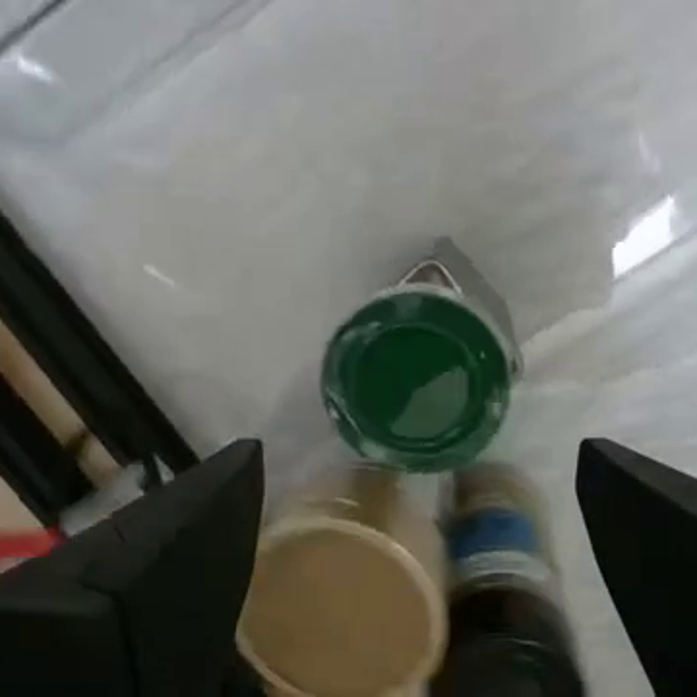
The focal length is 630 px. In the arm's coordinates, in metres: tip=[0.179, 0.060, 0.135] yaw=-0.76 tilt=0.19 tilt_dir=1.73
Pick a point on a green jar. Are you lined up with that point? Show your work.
Green jar: at (419, 380)
Where the gripper would land: (435, 396)
Offset right in the image ~ -0.005 m
Offset up in the image ~ 0.004 m
Image right, in the arm's axes = (cos(yaw), sin(yaw)) = (cos(-0.76), sin(-0.76)) = (0.725, -0.689)
Image up, in the arm's axes = (-sin(yaw), cos(yaw)) = (0.689, 0.725)
Move = offset right * image right + offset up * image up = -0.005 * (0.725, -0.689) + 0.004 * (0.689, 0.725) = (-0.001, 0.006) m
New position = tip + move = (0.179, 0.060) + (-0.001, 0.006) = (0.178, 0.066) m
Distance to move = sqrt((-0.001)**2 + 0.006**2) = 0.006 m
Lined up (within 0.02 m)? 0.006 < 0.02, so yes
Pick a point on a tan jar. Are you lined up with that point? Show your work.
Tan jar: at (343, 605)
Where the gripper would land: (435, 396)
Offset right in the image ~ -0.023 m
Offset up in the image ~ -0.057 m
Image right, in the arm's axes = (cos(yaw), sin(yaw)) = (cos(-0.76), sin(-0.76)) = (0.725, -0.689)
Image up, in the arm's axes = (-sin(yaw), cos(yaw)) = (0.689, 0.725)
Move = offset right * image right + offset up * image up = -0.023 * (0.725, -0.689) + (-0.057) * (0.689, 0.725) = (-0.056, -0.025) m
New position = tip + move = (0.179, 0.060) + (-0.056, -0.025) = (0.123, 0.035) m
Distance to move = sqrt((-0.056)**2 + (-0.025)**2) = 0.061 m
Lined up (within 0.02 m)? 0.061 >= 0.02, so no
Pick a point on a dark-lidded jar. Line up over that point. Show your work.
Dark-lidded jar: at (510, 583)
Where the gripper would land: (435, 396)
Offset right in the image ~ 0.022 m
Offset up in the image ~ -0.067 m
Image right, in the arm's axes = (cos(yaw), sin(yaw)) = (cos(-0.76), sin(-0.76)) = (0.725, -0.689)
Image up, in the arm's axes = (-sin(yaw), cos(yaw)) = (0.689, 0.725)
Move = offset right * image right + offset up * image up = 0.022 * (0.725, -0.689) + (-0.067) * (0.689, 0.725) = (-0.030, -0.064) m
New position = tip + move = (0.179, 0.060) + (-0.030, -0.064) = (0.149, -0.004) m
Distance to move = sqrt((-0.030)**2 + (-0.064)**2) = 0.071 m
Already lined up (within 0.02 m)? 0.071 >= 0.02, so no
